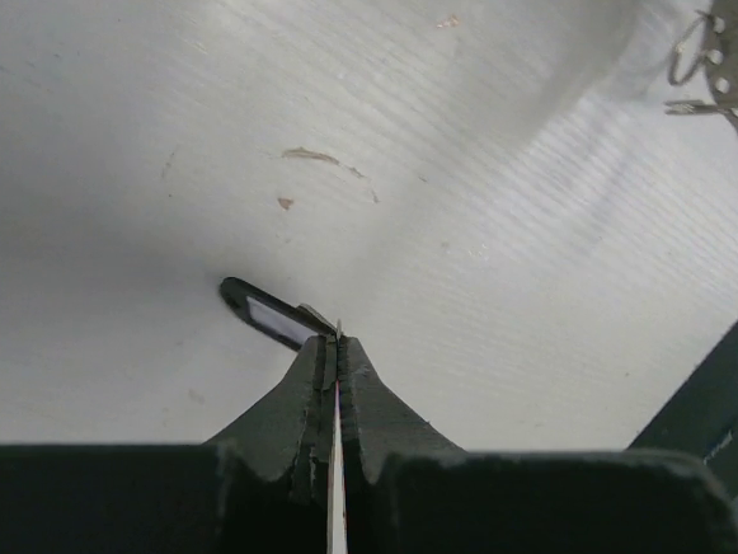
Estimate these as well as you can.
The depth of the point at x=600, y=327 is 0.25 meters.
Of the point at x=689, y=346 and the point at x=512, y=22, the more distant from the viewpoint is the point at x=689, y=346.
Weighing the point at x=640, y=530 against the point at x=733, y=203 for camera distance, the nearer is the point at x=640, y=530.
From the lens, the point at x=499, y=536 is about 0.03 meters away.
